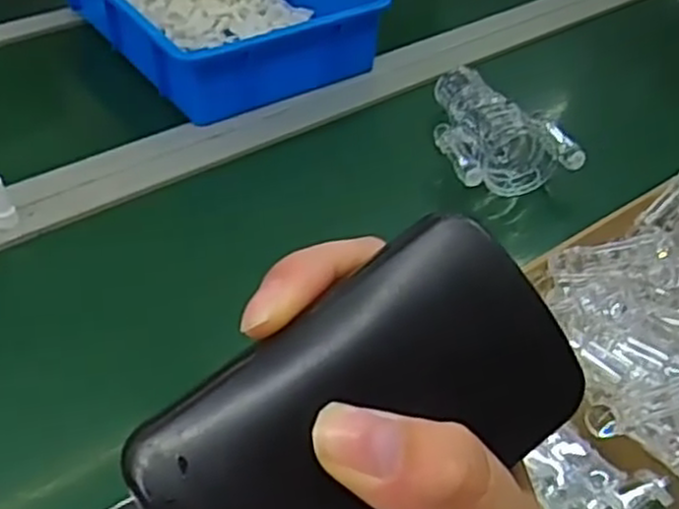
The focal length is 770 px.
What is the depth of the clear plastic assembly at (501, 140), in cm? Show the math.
Opposite edges: (437, 79), (578, 169)
Real size ≈ 18.1 cm
Apparent size = √((578 - 437)² + (169 - 79)²) = 167 px
Depth = focal length · real size / apparent size = 770 · 18.1 / 167 = 83.5 cm
